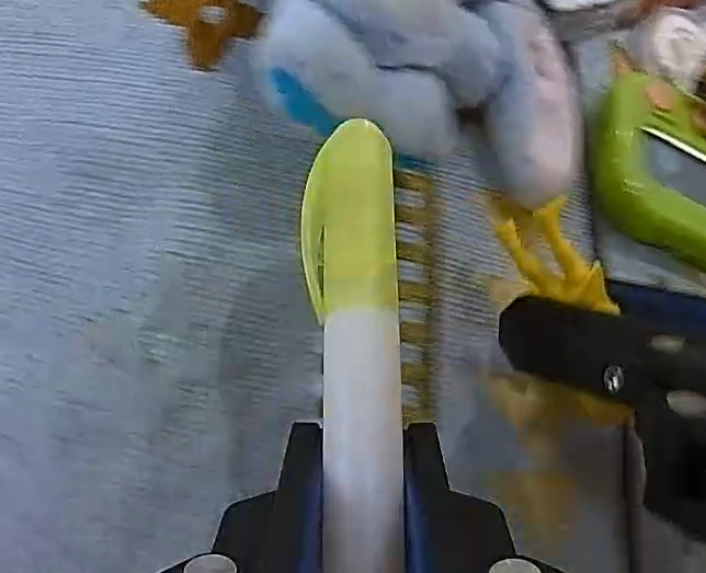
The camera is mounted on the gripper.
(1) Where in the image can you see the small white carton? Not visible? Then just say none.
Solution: none
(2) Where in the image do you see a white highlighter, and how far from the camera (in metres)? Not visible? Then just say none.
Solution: (360,308), 0.108 m
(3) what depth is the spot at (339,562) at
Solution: 0.101 m.
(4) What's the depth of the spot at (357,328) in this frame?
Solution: 0.107 m.
